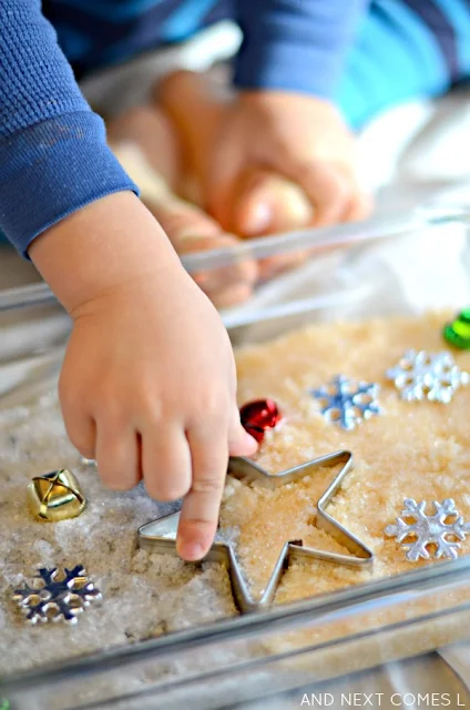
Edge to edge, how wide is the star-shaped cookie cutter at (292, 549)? 0.06 m
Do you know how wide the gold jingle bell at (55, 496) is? 0.02 m
